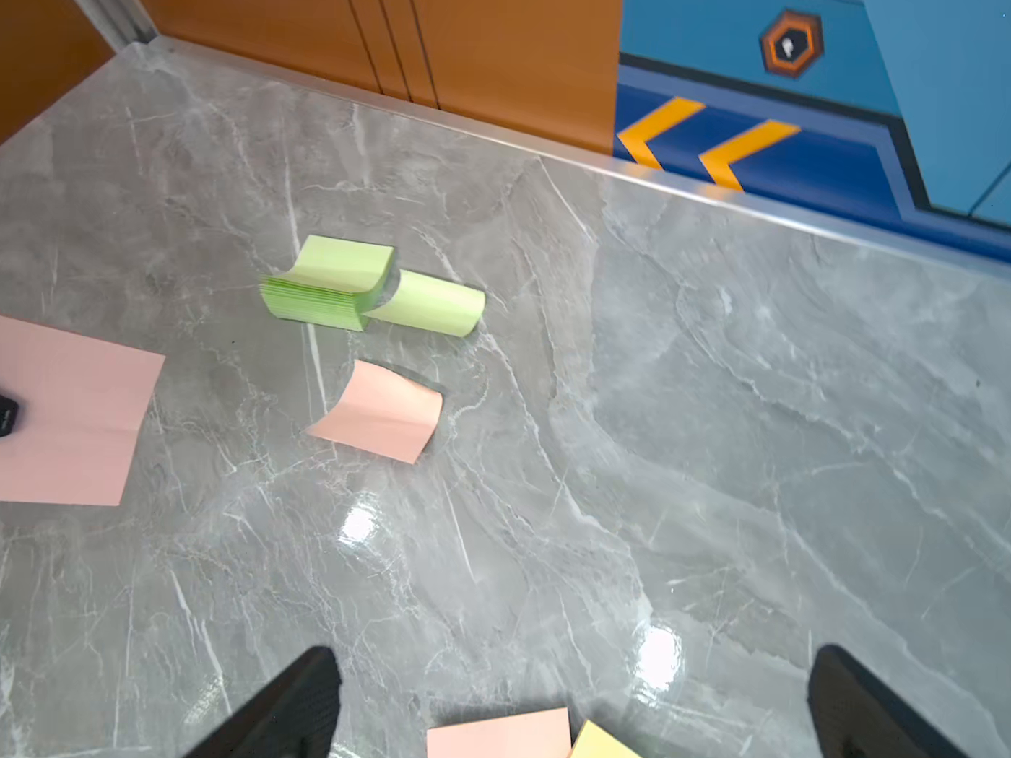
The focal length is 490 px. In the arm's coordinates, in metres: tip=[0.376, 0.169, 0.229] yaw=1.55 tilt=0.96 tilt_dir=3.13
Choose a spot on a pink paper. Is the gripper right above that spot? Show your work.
Pink paper: pixel (77, 382)
Going straight down, the gripper lands at: (578, 677)
Offset right in the image ≈ -0.241 m
Offset up in the image ≈ 0.113 m
Image right, in the arm's axes = (cos(yaw), sin(yaw)) = (cos(1.55), sin(1.55)) = (0.021, 1.000)
Image up, in the arm's axes = (-sin(yaw), cos(yaw)) = (-1.000, 0.021)
Move = offset right × image right + offset up × image up = -0.241 × (0.021, 1.000) + 0.113 × (-1.000, 0.021) = (-0.118, -0.239) m
Target = tip + move = (0.376, 0.169) + (-0.118, -0.239) = (0.258, -0.070) m
Distance to move = √((-0.118)² + (-0.239)²) = 0.267 m
Lined up (within 0.02 m)? 0.267 ≥ 0.02, so no
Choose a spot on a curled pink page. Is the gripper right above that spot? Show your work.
Curled pink page: pixel (385, 415)
Going straight down, the gripper lands at: (578, 677)
Offset right in the image ≈ -0.142 m
Offset up in the image ≈ 0.156 m
Image right, in the arm's axes = (cos(yaw), sin(yaw)) = (cos(1.55), sin(1.55)) = (0.021, 1.000)
Image up, in the arm's axes = (-sin(yaw), cos(yaw)) = (-1.000, 0.021)
Move = offset right × image right + offset up × image up = -0.142 × (0.021, 1.000) + 0.156 × (-1.000, 0.021) = (-0.159, -0.139) m
Target = tip + move = (0.376, 0.169) + (-0.159, -0.139) = (0.217, 0.030) m
Distance to move = √((-0.159)² + (-0.139)²) = 0.211 m
Lined up (within 0.02 m)? 0.211 ≥ 0.02, so no
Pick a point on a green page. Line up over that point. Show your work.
Green page: pixel (433, 304)
Going straight down, the gripper lands at: (578, 677)
Offset right in the image ≈ -0.117 m
Offset up in the image ≈ 0.243 m
Image right, in the arm's axes = (cos(yaw), sin(yaw)) = (cos(1.55), sin(1.55)) = (0.021, 1.000)
Image up, in the arm's axes = (-sin(yaw), cos(yaw)) = (-1.000, 0.021)
Move = offset right × image right + offset up × image up = -0.117 × (0.021, 1.000) + 0.243 × (-1.000, 0.021) = (-0.245, -0.112) m
Target = tip + move = (0.376, 0.169) + (-0.245, -0.112) = (0.131, 0.057) m
Distance to move = √((-0.245)² + (-0.112)²) = 0.269 m
Already lined up (within 0.02 m)? 0.269 ≥ 0.02, so no
